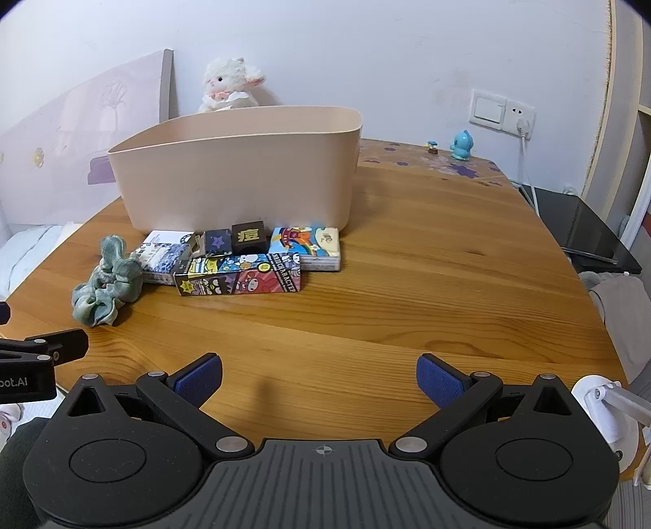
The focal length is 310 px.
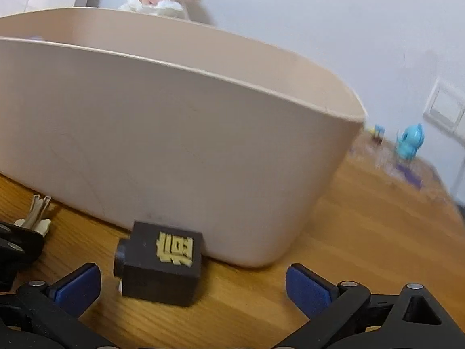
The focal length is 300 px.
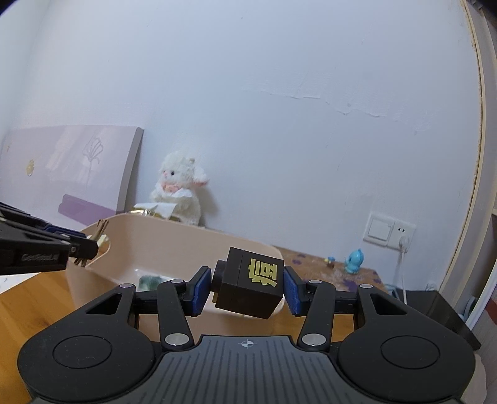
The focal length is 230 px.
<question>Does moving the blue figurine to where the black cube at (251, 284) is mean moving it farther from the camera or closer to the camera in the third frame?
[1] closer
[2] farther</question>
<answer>1</answer>
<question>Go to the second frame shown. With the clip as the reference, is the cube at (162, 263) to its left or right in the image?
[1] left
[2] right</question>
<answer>2</answer>
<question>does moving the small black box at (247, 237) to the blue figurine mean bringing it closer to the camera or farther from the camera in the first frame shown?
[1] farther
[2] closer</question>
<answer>1</answer>
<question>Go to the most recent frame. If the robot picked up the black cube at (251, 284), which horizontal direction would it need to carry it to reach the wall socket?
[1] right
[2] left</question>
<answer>1</answer>
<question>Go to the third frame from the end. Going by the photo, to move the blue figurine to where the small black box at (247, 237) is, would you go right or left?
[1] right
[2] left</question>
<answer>2</answer>
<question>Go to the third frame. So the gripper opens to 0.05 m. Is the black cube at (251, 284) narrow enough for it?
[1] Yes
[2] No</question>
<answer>1</answer>
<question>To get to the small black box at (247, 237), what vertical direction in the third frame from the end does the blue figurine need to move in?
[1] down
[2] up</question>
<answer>1</answer>
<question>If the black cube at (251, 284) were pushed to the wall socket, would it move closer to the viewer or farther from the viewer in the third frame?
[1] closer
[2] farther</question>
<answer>2</answer>
